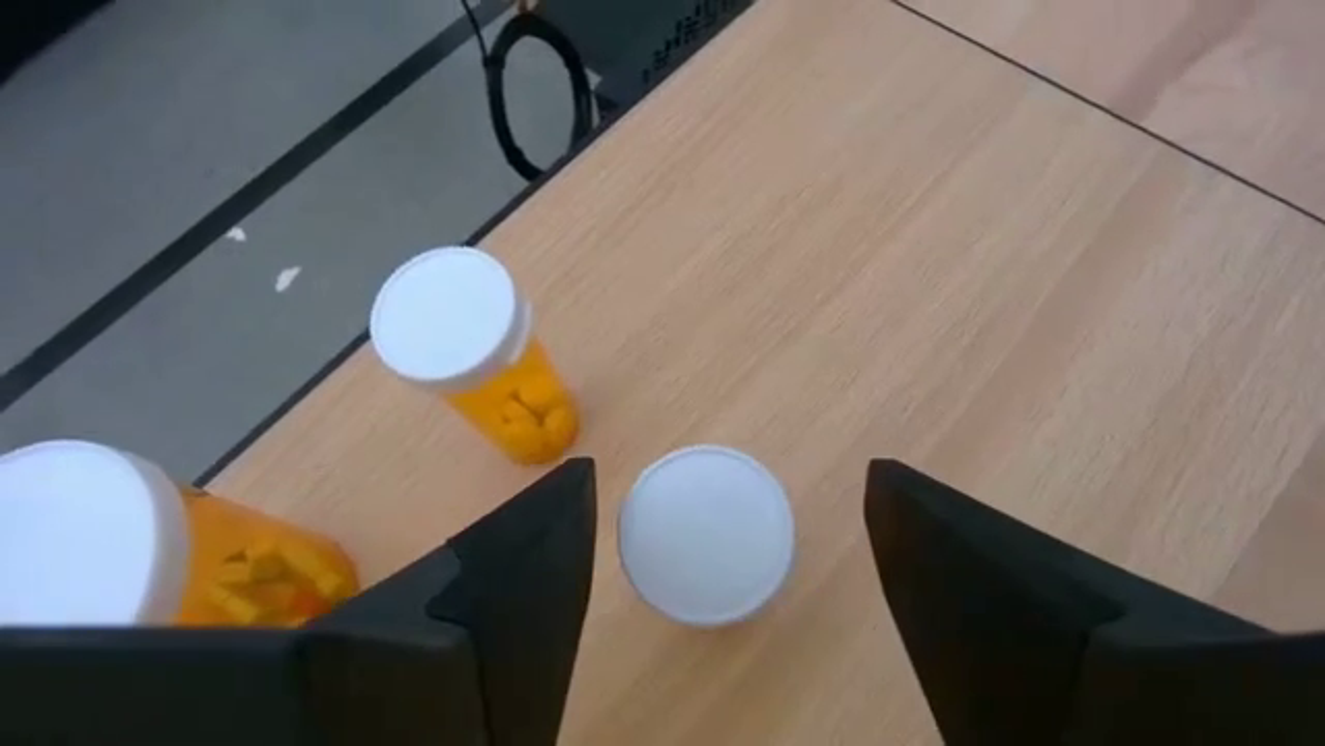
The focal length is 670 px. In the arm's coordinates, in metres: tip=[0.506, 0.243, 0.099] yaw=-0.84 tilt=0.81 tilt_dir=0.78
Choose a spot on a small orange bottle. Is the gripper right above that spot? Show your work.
Small orange bottle: at (452, 313)
Going straight down, the gripper lands at: (729, 496)
Error right in the picture ≈ -0.045 m
Error up in the picture ≈ 0.028 m
Picture right, in the arm's axes = (cos(yaw), sin(yaw)) = (cos(-0.84), sin(-0.84)) = (0.667, -0.745)
Picture up, in the arm's axes = (-sin(yaw), cos(yaw)) = (0.745, 0.667)
Move = error right × picture right + error up × picture up = -0.045 × (0.667, -0.745) + 0.028 × (0.745, 0.667) = (-0.009, 0.052) m
Goal = tip + move = (0.506, 0.243) + (-0.009, 0.052) = (0.497, 0.295) m
Length of the move = √((-0.009)² + 0.052²) = 0.053 m
Lined up (within 0.02 m)? 0.053 ≥ 0.02, so no
